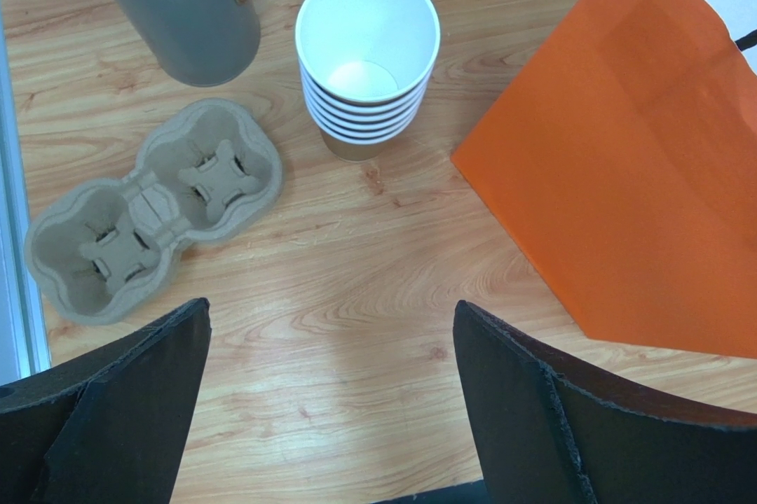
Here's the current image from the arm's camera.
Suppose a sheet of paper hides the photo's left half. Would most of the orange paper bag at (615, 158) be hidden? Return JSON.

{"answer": "no"}

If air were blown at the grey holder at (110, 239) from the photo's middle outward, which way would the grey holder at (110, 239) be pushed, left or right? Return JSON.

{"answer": "left"}

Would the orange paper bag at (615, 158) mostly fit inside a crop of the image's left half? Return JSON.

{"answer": "no"}

